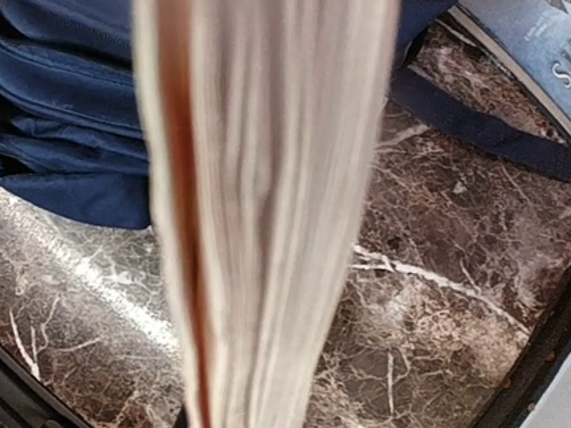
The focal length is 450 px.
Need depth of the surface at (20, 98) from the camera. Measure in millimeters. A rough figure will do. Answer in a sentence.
It's 223 millimeters away.
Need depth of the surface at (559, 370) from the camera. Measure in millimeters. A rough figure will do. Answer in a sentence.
It's 285 millimeters away.
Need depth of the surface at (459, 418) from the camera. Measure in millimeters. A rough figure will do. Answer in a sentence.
It's 276 millimeters away.
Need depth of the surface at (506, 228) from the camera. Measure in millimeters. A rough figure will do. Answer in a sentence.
It's 278 millimeters away.
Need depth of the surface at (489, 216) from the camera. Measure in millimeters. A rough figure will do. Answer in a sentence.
It's 278 millimeters away.
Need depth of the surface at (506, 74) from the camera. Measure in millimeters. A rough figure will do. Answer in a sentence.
It's 279 millimeters away.
